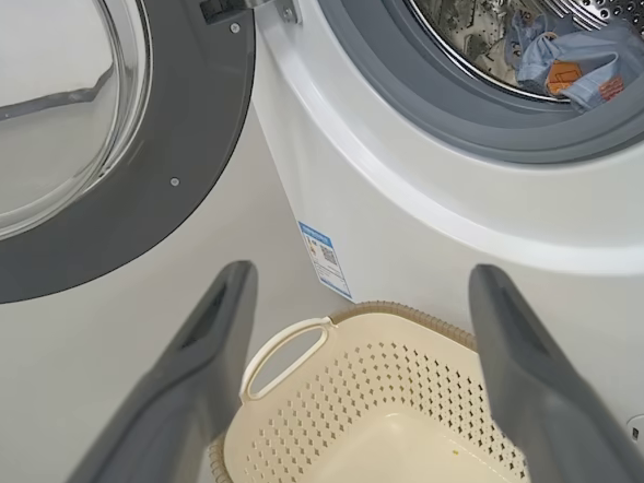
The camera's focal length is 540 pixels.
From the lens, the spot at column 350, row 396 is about 56.6 cm away.
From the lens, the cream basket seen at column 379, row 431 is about 57.4 cm away.
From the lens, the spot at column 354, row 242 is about 58.3 cm away.
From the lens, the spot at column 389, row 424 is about 57.5 cm away.
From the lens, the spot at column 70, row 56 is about 39.9 cm away.
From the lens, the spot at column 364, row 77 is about 43.1 cm away.
